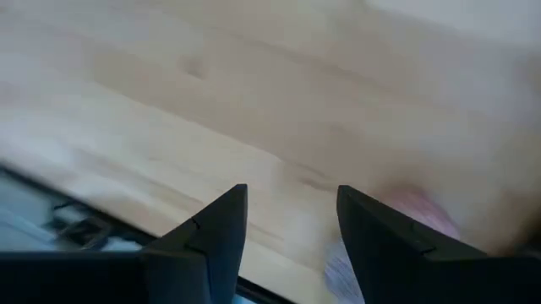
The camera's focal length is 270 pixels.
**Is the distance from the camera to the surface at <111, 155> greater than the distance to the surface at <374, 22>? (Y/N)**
Y.

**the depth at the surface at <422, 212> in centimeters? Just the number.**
21.3

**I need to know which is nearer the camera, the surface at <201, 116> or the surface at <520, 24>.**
surface at <520, 24>

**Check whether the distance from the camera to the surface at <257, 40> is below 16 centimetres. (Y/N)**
N.

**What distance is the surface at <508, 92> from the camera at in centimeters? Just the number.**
18.8

